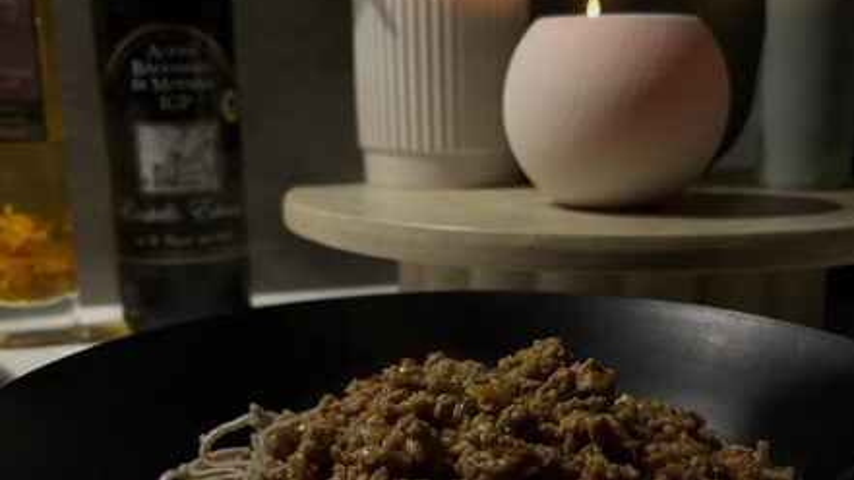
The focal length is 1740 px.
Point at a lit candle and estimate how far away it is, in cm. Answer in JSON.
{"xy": [614, 105], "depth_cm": 76.4}
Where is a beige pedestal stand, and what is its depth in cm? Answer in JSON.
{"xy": [632, 242], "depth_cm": 71.7}
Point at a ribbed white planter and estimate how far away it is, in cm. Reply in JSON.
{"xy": [434, 76], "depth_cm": 87.0}
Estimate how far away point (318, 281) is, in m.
0.992
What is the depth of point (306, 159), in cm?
97.1
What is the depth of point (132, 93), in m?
0.810
